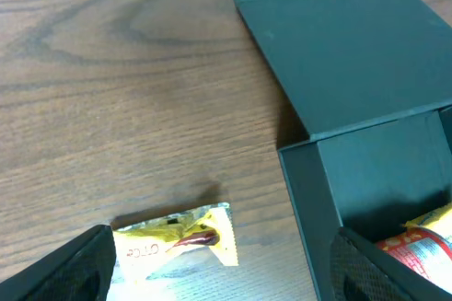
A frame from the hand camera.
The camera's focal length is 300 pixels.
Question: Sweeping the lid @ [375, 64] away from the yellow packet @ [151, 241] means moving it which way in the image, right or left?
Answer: right

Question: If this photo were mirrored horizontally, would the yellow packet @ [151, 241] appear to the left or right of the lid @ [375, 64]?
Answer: right

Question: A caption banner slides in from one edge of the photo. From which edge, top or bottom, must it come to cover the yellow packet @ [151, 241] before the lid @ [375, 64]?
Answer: bottom

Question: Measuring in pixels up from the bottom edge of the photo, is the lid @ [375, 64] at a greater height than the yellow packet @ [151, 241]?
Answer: yes

